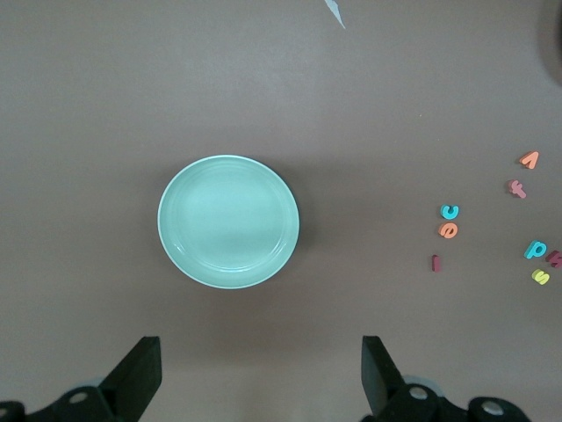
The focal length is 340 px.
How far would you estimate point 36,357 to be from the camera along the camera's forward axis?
0.551 meters

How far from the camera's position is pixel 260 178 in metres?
0.480

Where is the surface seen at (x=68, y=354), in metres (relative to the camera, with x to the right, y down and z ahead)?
(-0.354, 0.229, 0.553)

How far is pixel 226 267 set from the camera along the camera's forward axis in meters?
0.515

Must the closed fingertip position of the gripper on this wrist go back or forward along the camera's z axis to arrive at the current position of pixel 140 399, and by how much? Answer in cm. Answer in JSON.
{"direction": "back", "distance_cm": 3.3}

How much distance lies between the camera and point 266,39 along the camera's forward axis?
43.8 cm

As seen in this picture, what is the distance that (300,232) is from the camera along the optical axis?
1.690 ft

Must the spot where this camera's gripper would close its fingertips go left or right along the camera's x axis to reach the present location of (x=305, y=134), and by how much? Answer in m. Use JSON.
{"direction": "right", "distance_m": 0.040}

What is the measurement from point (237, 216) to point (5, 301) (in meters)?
0.386

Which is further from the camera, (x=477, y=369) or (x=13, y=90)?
(x=477, y=369)

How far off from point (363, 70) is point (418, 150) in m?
0.138

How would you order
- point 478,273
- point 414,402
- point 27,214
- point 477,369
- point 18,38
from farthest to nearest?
point 477,369 > point 478,273 > point 27,214 > point 18,38 > point 414,402

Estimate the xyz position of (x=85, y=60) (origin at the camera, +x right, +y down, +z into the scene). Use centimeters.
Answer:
(-25.5, -19.8, 43.3)

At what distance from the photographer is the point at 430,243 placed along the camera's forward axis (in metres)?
0.531

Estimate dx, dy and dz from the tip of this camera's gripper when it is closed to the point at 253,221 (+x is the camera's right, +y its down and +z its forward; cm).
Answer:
(-3.4, -5.2, 33.6)

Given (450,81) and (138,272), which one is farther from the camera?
(138,272)

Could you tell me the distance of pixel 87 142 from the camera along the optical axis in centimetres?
46.1

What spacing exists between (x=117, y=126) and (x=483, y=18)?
50.9 cm

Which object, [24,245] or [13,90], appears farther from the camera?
[24,245]

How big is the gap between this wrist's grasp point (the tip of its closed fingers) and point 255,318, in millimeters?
404

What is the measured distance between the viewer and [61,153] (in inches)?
18.26

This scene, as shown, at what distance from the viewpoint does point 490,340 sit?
1.940ft

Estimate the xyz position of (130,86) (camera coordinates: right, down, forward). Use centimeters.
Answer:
(-20.2, -16.9, 44.5)

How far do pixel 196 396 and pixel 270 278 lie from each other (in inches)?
10.35

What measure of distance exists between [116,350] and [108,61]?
1.442 feet

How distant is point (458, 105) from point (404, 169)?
11.3 centimetres

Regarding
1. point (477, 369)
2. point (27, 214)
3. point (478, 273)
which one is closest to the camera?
point (27, 214)
